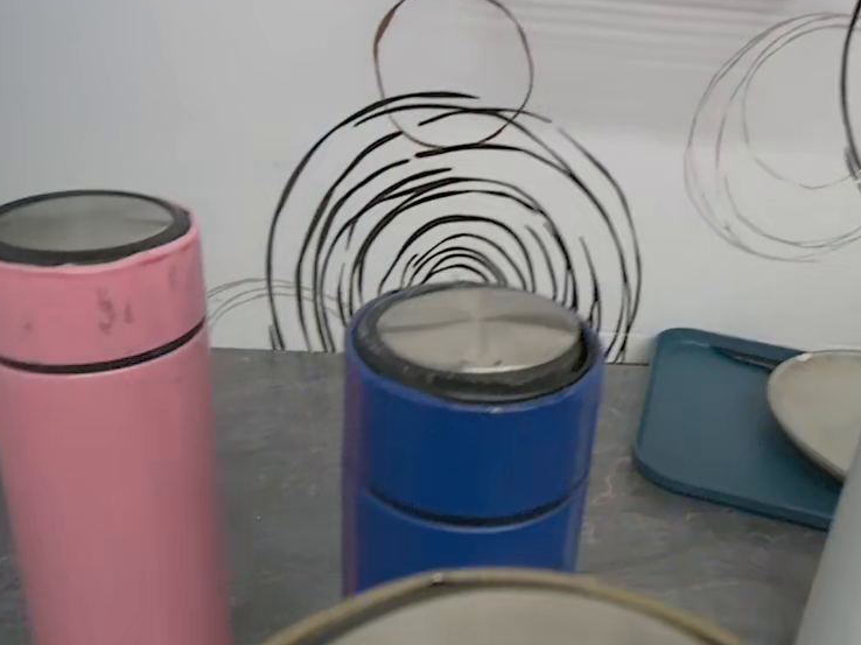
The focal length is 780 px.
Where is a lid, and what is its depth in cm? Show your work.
Pixel: (456, 341)
Edge pixels: (354, 335), (589, 349)
Apparent size = sqrt((589 - 354)^2 + (349 - 335)^2) = 235 px
Real size ≈ 5.7 cm
Distance from the camera = focal length * real size / apparent size = 780 * 5.7 / 235 = 18.9 cm
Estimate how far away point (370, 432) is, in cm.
17.7
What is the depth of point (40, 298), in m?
0.208
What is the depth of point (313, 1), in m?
0.575
